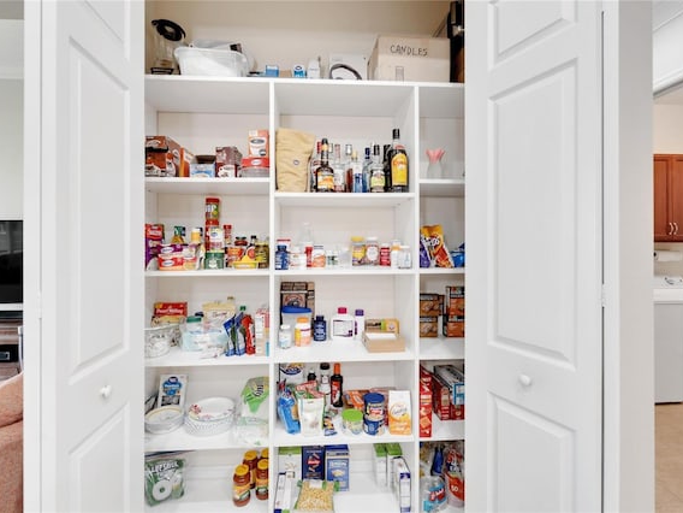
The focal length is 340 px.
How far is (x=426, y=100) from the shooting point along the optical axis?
5.43 feet

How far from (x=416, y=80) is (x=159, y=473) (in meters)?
2.18

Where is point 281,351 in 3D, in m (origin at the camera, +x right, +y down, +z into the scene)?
(-0.27, 0.43, 1.55)

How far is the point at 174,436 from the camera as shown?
1503 millimetres

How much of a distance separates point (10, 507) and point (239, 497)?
0.83 metres

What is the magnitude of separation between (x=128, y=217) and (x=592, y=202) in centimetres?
139

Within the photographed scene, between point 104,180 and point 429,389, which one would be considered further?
point 429,389

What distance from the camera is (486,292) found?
120cm

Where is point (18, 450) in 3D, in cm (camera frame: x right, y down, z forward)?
(-109, 65, 113)

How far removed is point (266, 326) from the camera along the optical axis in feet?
5.08

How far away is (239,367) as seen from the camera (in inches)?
71.1

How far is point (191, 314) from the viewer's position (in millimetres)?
1759

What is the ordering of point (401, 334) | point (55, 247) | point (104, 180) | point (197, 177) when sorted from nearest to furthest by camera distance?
point (55, 247), point (104, 180), point (197, 177), point (401, 334)

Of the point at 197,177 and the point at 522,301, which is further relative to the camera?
the point at 197,177

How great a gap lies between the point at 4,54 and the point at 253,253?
2.11 meters

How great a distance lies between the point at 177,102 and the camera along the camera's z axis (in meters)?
1.66

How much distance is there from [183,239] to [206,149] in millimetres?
500

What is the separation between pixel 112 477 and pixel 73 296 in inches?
24.2

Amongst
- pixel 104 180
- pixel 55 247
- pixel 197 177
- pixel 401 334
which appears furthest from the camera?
pixel 401 334

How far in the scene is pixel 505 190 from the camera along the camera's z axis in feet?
3.75

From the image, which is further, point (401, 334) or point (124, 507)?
point (401, 334)

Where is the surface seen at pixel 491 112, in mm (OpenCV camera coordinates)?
(514, -495, 1191)

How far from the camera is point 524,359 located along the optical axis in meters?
1.09
